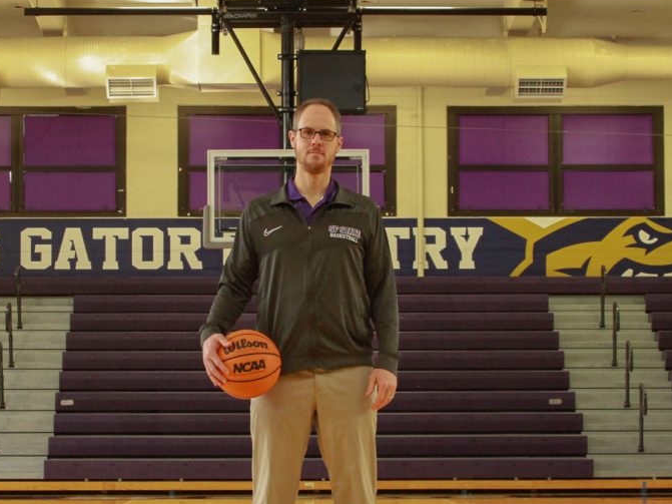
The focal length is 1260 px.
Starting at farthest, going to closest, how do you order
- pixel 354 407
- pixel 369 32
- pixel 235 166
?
1. pixel 369 32
2. pixel 235 166
3. pixel 354 407

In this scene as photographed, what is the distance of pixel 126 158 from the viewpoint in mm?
14023

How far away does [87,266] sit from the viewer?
13.9 m

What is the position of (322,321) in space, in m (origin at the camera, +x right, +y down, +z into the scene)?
(-0.04, 0.19, 3.49)

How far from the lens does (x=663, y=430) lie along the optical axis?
11399 mm

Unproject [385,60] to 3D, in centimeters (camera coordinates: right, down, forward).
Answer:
(47, -185, 1221)

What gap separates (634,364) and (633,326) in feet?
2.48

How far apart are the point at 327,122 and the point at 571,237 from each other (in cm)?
1086

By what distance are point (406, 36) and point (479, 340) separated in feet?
10.3

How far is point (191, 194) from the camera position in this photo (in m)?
14.0

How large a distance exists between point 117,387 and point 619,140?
20.8 feet

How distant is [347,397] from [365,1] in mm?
8786

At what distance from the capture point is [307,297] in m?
3.51

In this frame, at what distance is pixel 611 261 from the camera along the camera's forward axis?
14107mm

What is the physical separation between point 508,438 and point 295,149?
7.76m

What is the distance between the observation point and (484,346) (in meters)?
12.3

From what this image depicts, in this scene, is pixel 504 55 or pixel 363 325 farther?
pixel 504 55

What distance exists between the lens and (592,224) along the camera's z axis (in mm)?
14111

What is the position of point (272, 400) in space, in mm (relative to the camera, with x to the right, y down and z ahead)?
(-175, 411, 3475)

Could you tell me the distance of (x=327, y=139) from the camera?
11.8ft

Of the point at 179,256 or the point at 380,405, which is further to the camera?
the point at 179,256

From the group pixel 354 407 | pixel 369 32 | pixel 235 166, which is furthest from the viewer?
pixel 369 32
